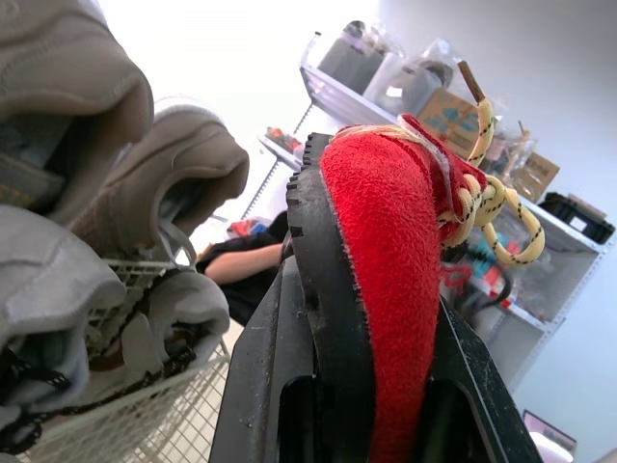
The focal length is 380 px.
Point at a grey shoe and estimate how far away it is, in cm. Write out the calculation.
Location: (187, 168)
Opposite edges: (121, 258), (222, 124)
Size in pixels = √((222 - 121)² + (258 - 124)²) = 168 px
True size ≈ 11.5 cm
Depth = focal length · true size / size in pixels = 380 · 11.5 / 168 = 26.0 cm
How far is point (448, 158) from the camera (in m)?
0.089
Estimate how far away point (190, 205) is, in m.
0.280
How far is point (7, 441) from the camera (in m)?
0.135
